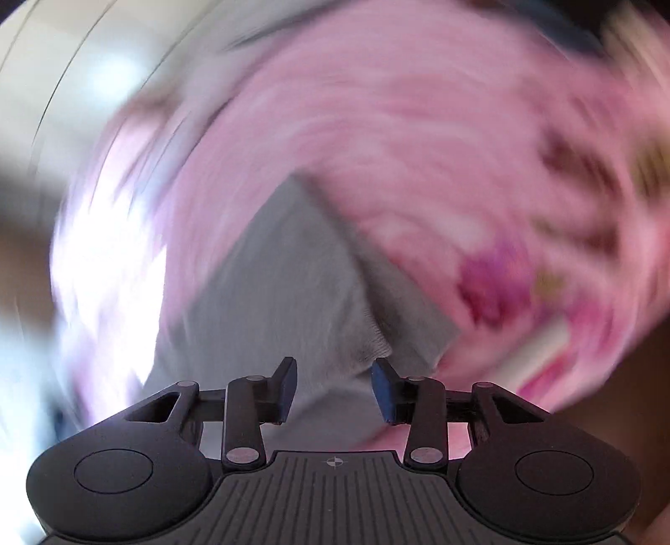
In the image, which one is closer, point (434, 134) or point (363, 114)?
point (434, 134)

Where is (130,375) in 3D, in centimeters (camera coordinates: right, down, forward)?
(-46.3, 19.7, 57.5)

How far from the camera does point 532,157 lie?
179mm

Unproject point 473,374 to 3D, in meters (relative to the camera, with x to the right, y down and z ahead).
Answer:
(0.087, 0.054, 0.175)

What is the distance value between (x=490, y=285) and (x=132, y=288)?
2.687 feet

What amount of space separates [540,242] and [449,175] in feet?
0.301

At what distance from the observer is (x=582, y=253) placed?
145 millimetres

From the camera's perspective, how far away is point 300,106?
41.8 cm

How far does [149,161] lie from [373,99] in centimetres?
63.1

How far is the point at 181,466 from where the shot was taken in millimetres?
49

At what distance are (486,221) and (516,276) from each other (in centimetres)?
4.4

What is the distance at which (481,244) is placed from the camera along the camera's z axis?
19.1cm

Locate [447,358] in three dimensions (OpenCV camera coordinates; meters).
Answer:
(0.073, 0.045, 0.188)

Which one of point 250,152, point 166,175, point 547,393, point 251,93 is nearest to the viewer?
point 547,393

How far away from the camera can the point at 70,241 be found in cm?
65.1

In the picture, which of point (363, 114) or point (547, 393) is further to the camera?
point (363, 114)

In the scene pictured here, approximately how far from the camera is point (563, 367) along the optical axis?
144mm

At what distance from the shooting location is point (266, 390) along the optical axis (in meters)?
0.092

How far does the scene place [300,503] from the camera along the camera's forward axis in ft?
0.146

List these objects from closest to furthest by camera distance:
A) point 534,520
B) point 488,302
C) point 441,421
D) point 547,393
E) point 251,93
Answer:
point 534,520, point 441,421, point 547,393, point 488,302, point 251,93

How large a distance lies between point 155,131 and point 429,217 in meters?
0.731

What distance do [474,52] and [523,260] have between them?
247mm
